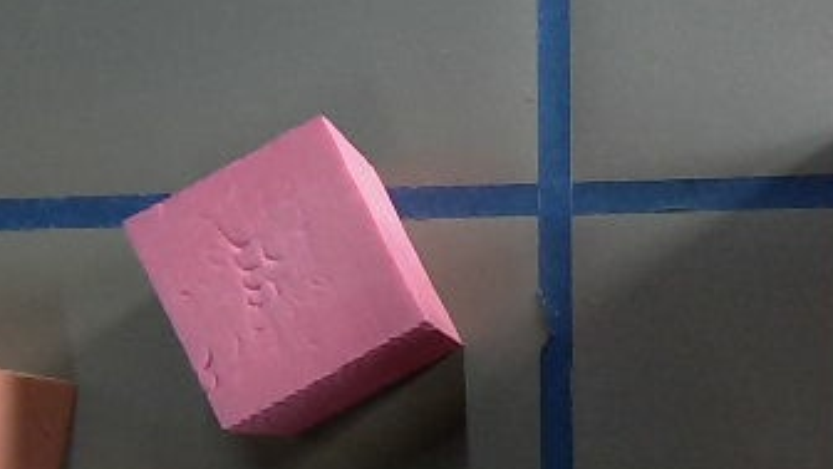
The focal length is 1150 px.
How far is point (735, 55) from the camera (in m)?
0.35
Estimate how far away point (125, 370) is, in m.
0.36
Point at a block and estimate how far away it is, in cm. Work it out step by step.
Position in the image: (303, 306)
Endpoints: (231, 164), (352, 405)
Size in the image = sqrt((352 - 231)^2 + (405 - 164)^2) = 270 px
Real size ≈ 7.6 cm
Distance = focal length * real size / size in the image = 1150 * 7.6 / 270 = 32.4 cm
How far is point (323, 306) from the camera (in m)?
0.29
